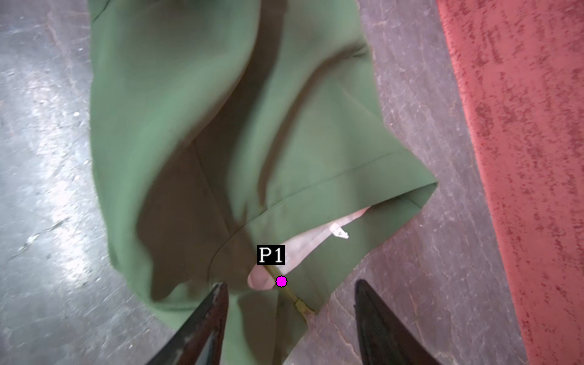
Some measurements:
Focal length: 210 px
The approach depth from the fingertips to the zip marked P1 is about 3.0 inches.
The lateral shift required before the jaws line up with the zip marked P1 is 0.3 inches to the left.
